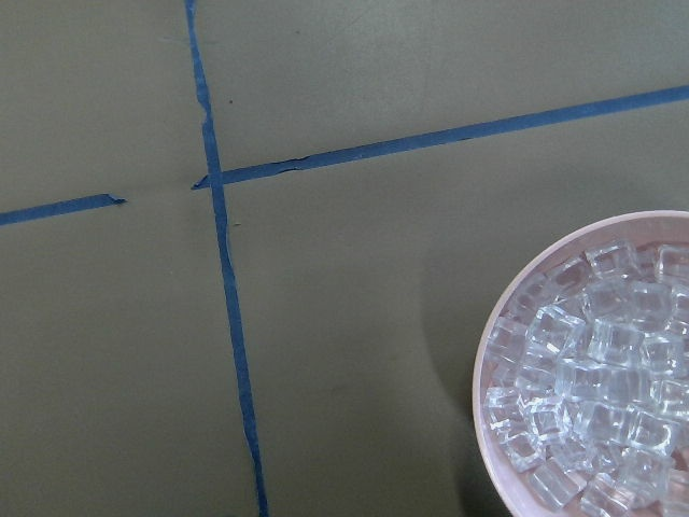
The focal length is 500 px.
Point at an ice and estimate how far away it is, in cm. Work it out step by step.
Pixel: (556, 487)
Edges: (540, 466), (572, 498)
Size in pixels = √((572 - 540)² + (498 - 466)²) = 45 px
Physical size ≈ 2.7 cm
Distance from the camera = focal length × physical size / size in pixels = 500 × 2.7 / 45 = 30.0 cm
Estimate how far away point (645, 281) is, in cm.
30.4
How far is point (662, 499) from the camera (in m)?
0.301
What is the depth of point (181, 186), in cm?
38.6
